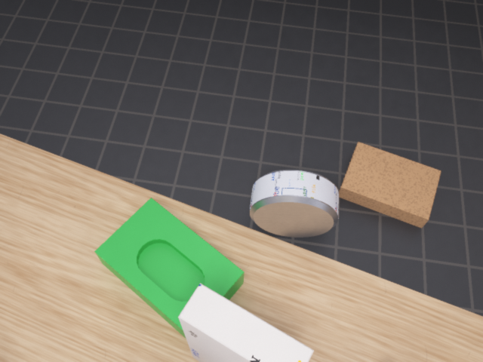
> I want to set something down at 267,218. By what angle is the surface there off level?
Around 90 degrees.
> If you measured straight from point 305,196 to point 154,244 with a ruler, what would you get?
Around 6.0 inches.
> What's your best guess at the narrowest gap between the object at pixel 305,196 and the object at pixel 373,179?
Around 1.0 inches.
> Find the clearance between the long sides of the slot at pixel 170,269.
Around 1.5 inches.
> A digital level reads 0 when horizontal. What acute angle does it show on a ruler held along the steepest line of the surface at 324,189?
Around 34 degrees.
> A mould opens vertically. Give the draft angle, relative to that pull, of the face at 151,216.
Around 90 degrees.
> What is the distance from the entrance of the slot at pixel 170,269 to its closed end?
Around 0.4 inches.
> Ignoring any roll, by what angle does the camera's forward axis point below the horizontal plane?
Around 60 degrees.
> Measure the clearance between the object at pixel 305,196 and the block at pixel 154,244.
Around 1.8 inches.
